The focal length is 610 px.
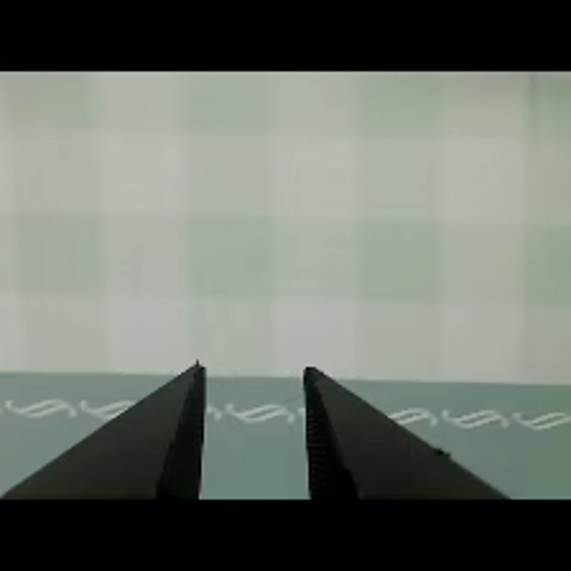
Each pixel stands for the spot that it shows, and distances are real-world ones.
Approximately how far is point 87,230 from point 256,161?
8.4cm

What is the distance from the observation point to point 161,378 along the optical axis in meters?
0.294

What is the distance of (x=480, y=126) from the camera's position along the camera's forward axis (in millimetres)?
283

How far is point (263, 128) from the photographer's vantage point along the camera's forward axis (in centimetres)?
28.1

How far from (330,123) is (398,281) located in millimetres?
80

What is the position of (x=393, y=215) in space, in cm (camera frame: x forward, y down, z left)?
(28.7, -3.8, -6.0)

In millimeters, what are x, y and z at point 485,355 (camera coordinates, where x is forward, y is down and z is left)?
(296, 29, -106)

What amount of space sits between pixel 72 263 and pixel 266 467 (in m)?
0.136

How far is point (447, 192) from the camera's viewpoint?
286 mm

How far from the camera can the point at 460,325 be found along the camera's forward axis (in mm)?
294

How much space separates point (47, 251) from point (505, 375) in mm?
227

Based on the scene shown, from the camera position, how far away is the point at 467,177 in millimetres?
285

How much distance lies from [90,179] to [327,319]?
128 mm

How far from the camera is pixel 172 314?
291 mm

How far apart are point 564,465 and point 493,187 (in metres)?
0.142

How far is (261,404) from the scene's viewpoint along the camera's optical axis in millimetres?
297

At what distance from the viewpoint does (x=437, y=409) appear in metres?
0.299

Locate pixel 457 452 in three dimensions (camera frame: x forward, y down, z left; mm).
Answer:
(302, 78, -95)
